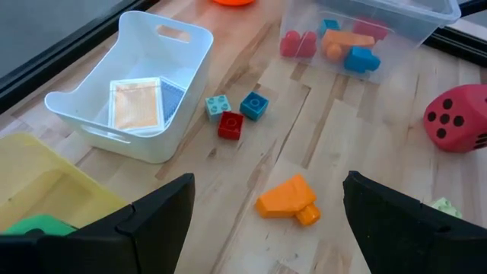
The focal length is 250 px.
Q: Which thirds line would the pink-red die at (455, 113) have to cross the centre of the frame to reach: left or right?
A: Left
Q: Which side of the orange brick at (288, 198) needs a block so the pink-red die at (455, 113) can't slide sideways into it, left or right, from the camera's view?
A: Right
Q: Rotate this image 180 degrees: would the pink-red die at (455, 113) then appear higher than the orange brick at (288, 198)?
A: No
